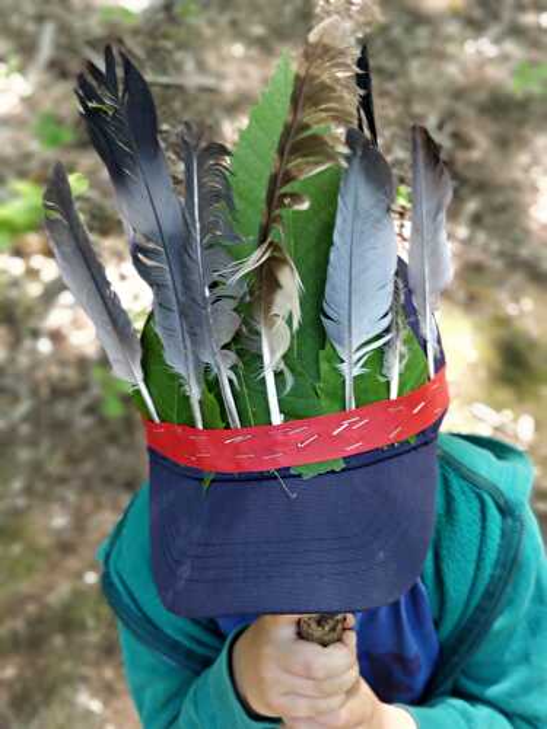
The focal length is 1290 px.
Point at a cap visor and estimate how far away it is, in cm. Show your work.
Pixel: (292, 534)
Edges: (152, 554), (432, 516)
Size in pixels = sqrt((432 - 152)^2 + (554 - 516)^2) = 283 px
True size ≈ 15.9 cm
Depth = focal length * true size / size in pixels = 1290 * 15.9 / 283 = 72.5 cm
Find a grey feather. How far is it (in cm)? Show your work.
Pixel: (146, 203)
Edges: (108, 48), (202, 425)
Size in pixels = sqrt((202 - 108)^2 + (425 - 48)^2) = 389 px
True size ≈ 20.0 cm
Depth = focal length * true size / size in pixels = 1290 * 20.0 / 389 = 66.3 cm
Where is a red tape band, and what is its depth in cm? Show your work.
Pixel: (302, 435)
Edges: (150, 446), (445, 408)
Size in pixels = sqrt((445 - 150)^2 + (446 - 408)^2) = 297 px
True size ≈ 16.5 cm
Depth = focal length * true size / size in pixels = 1290 * 16.5 / 297 = 71.7 cm
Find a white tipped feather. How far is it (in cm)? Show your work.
Pixel: (361, 261)
Edges: (352, 407), (366, 139)
Size in pixels = sqrt((366 - 352)^2 + (407 - 139)^2) = 268 px
True size ≈ 14.2 cm
Depth = focal length * true size / size in pixels = 1290 * 14.2 / 268 = 68.4 cm
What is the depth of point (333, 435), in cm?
71.0
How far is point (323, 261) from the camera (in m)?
0.699
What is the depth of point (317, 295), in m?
0.706
